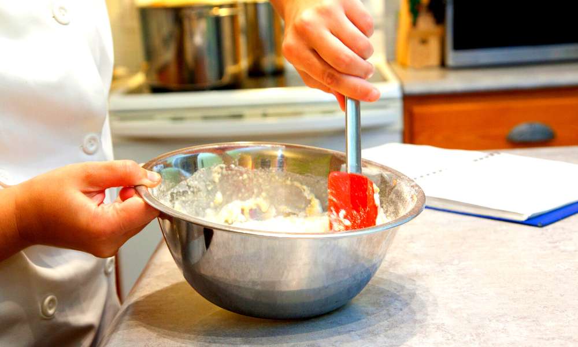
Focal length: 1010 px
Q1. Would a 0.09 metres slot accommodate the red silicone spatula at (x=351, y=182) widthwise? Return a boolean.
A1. True

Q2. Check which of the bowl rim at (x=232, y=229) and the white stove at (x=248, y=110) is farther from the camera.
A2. The white stove is more distant.

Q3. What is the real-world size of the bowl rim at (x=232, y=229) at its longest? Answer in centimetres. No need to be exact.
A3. Maybe 27 centimetres.

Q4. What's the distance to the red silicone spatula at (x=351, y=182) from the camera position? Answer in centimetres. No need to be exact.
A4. Around 108 centimetres.

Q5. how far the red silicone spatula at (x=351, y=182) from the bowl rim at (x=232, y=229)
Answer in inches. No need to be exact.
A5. Looks like 8 inches.

